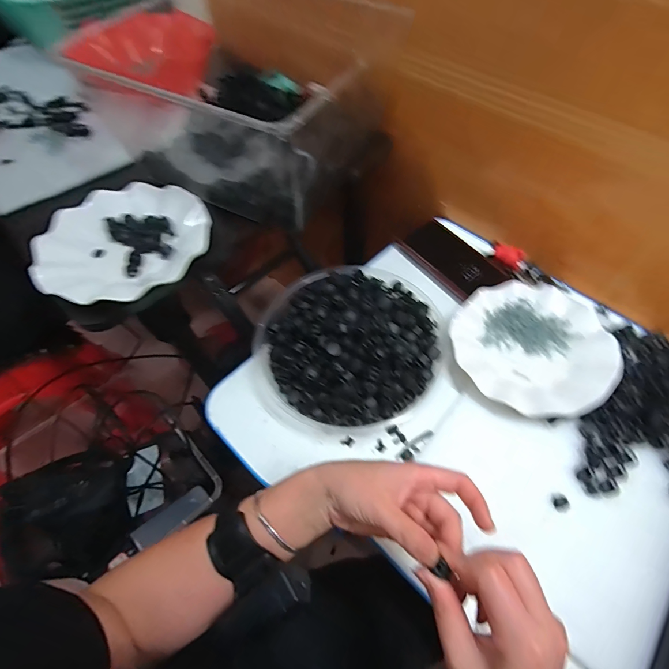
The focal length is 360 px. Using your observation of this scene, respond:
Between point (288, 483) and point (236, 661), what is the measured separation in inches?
7.70

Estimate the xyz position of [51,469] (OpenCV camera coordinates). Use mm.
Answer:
(-456, 219, 595)

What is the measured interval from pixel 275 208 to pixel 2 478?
0.635m

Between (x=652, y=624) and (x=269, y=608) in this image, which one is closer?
(x=269, y=608)

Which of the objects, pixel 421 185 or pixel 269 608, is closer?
pixel 269 608

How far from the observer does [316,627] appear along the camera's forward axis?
1.205ft

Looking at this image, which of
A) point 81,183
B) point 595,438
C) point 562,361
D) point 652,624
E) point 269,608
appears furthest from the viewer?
point 81,183

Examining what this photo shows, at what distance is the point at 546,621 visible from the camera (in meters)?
0.195

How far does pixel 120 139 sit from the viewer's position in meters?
0.551

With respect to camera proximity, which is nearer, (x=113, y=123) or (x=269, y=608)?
(x=269, y=608)

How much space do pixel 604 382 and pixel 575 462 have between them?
0.322 feet

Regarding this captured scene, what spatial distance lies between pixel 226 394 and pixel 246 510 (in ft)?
0.573

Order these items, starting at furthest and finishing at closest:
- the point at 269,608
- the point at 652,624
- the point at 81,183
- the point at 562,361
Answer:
1. the point at 81,183
2. the point at 562,361
3. the point at 652,624
4. the point at 269,608

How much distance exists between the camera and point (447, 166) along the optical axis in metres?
0.542

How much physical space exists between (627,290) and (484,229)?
209 millimetres

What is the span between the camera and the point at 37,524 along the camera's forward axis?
551 millimetres

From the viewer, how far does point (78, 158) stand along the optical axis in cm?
54.7

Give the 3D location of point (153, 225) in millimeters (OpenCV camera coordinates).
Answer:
(-218, -131, 455)

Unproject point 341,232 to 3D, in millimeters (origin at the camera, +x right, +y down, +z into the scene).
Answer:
(14, -173, 623)

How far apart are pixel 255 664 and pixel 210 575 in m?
0.145

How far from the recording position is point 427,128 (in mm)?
523

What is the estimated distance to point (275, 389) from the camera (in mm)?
443

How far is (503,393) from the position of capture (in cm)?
40.6
